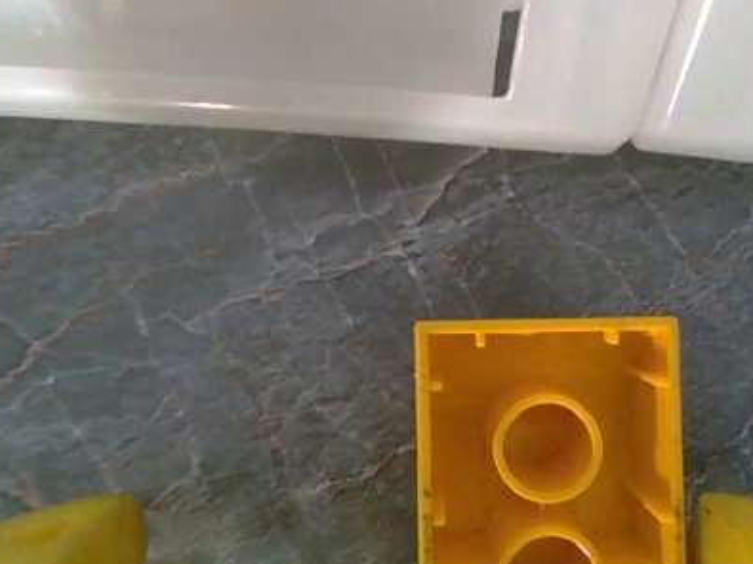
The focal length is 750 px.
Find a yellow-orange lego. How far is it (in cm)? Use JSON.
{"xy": [549, 458], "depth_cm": 9.5}
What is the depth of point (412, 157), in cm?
11.4
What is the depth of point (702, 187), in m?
0.113
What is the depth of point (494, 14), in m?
0.074
